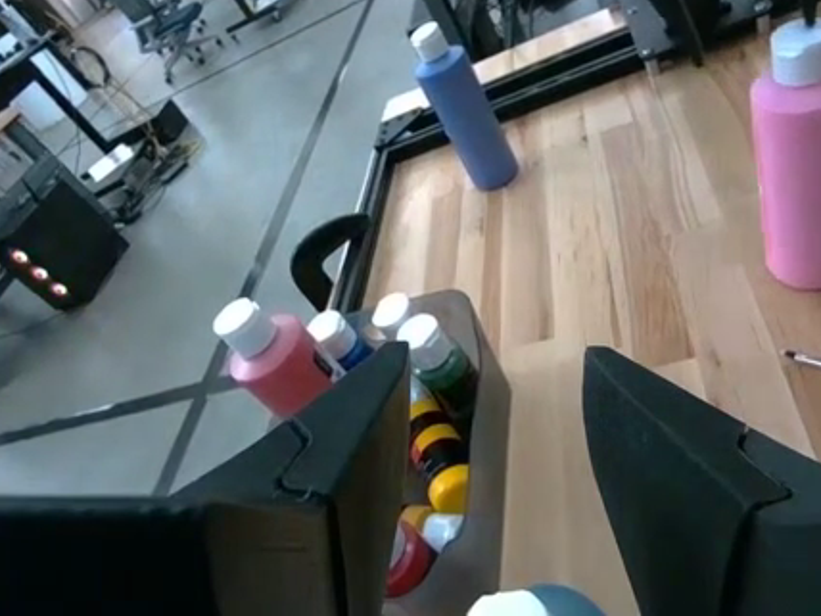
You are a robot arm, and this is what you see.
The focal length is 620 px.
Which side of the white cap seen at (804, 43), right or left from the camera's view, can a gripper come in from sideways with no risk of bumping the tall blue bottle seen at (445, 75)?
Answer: Right.
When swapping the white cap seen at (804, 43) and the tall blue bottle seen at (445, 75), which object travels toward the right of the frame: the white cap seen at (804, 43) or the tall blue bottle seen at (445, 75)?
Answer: The tall blue bottle.
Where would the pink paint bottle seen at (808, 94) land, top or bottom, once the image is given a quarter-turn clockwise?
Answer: Bottom.
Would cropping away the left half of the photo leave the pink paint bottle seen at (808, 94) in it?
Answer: Yes.
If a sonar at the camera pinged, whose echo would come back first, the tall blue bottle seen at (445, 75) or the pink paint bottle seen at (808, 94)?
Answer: The pink paint bottle.
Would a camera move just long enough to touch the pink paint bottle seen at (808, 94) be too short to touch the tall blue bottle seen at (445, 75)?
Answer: Yes.
